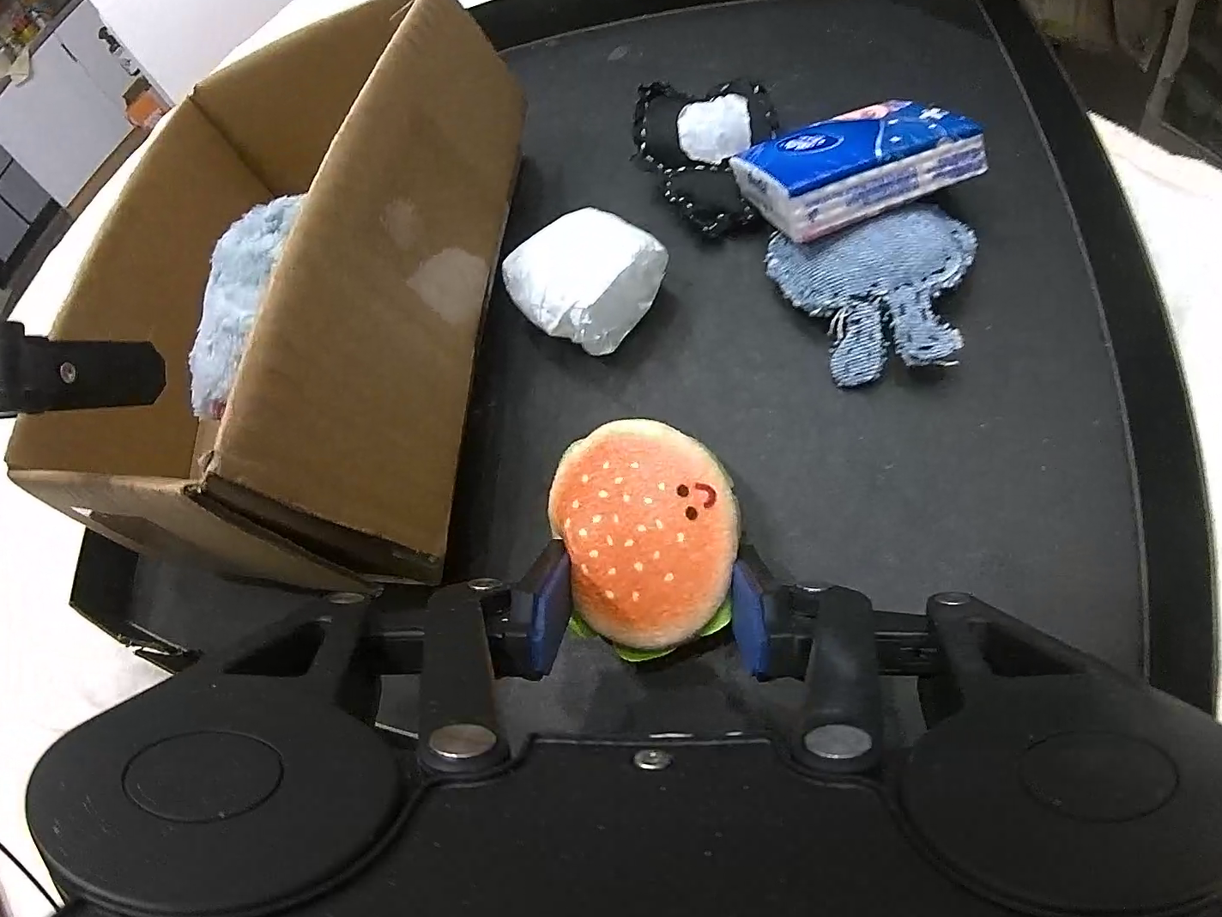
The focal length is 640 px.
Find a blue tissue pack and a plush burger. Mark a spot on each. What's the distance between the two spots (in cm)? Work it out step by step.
Blue tissue pack: pixel (863, 167), depth: about 17.0 cm
Plush burger: pixel (644, 532), depth: about 12.7 cm
Offset across the image: about 11.3 cm
Depth offset = 17.0 - 12.7 = 4.3 cm
Straight-line distance = sqrt(offset across the image^2 + depth offset^2) = sqrt(11.3^2 + 4.3^2) = 12.1 cm
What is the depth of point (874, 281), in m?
0.18
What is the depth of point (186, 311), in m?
0.25
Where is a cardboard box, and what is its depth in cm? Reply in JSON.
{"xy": [359, 317], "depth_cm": 14.9}
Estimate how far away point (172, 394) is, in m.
0.23
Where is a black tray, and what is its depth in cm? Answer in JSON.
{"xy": [1065, 439], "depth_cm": 15.8}
